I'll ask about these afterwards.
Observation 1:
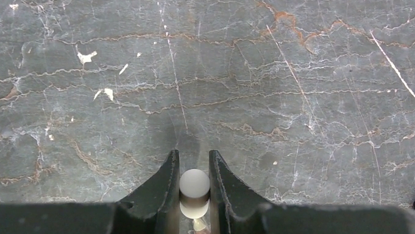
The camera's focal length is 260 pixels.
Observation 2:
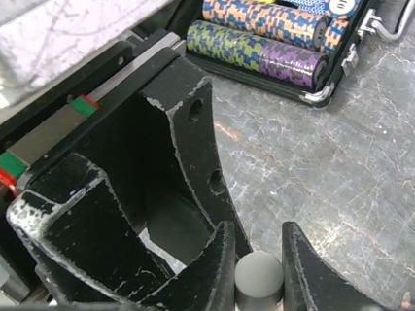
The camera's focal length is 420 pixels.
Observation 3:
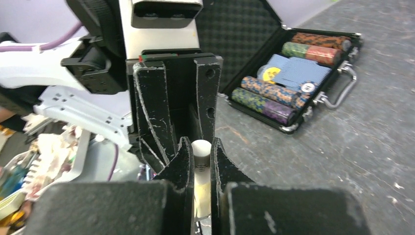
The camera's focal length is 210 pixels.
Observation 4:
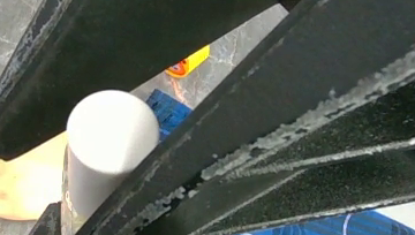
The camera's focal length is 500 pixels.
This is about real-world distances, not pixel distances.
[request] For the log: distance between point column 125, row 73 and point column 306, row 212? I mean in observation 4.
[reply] 0.047m
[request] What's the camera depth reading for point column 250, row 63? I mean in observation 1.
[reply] 0.184m
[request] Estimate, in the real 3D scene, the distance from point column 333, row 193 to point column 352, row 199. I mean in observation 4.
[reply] 0.004m
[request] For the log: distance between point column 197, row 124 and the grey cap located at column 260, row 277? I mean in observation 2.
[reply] 0.051m
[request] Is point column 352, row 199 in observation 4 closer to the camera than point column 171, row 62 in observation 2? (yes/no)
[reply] yes
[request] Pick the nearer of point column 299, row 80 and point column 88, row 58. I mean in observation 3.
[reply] point column 88, row 58
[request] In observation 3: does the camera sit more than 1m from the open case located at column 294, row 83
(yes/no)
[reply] no
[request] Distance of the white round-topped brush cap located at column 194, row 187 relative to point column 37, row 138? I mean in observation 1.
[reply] 0.099m
